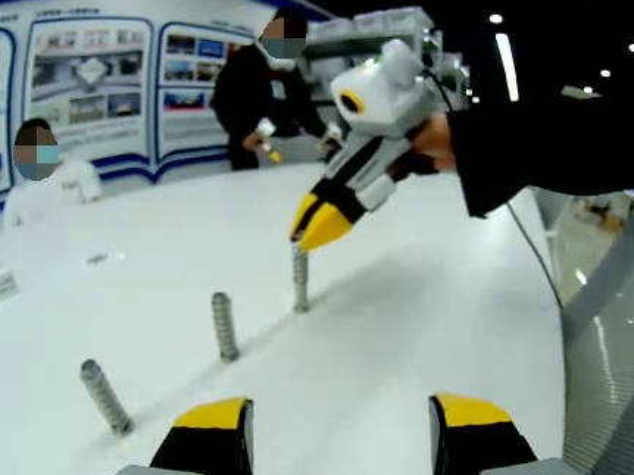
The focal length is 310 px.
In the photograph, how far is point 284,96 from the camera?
147.8cm

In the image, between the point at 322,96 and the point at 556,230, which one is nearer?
the point at 556,230

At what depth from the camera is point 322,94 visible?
8.415 feet

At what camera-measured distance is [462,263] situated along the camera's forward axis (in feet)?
1.36

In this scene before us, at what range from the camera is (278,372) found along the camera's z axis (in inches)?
8.67

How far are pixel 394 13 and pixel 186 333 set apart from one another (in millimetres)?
2621

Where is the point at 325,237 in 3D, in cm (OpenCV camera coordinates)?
(0.7, 0.0, 26.6)

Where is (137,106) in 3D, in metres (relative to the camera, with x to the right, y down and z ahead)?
(-1.257, -0.921, 1.782)

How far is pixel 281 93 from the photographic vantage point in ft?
4.81

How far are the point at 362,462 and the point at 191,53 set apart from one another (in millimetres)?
2598

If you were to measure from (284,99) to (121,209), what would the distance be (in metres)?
1.04

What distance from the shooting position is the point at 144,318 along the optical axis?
27.6 centimetres

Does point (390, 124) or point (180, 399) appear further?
point (390, 124)

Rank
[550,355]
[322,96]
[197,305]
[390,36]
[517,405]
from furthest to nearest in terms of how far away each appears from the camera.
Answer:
1. [322,96]
2. [390,36]
3. [197,305]
4. [550,355]
5. [517,405]

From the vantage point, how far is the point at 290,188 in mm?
929

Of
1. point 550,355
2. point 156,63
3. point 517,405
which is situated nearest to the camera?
point 517,405

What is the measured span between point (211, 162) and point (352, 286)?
7.787 ft

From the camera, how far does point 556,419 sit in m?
0.15

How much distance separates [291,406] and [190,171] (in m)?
2.42

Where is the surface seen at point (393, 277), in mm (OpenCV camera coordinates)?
(94, 49, 375)

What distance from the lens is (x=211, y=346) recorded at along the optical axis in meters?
0.25

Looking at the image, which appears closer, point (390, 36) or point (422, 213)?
point (422, 213)

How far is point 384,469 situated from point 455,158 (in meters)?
0.27
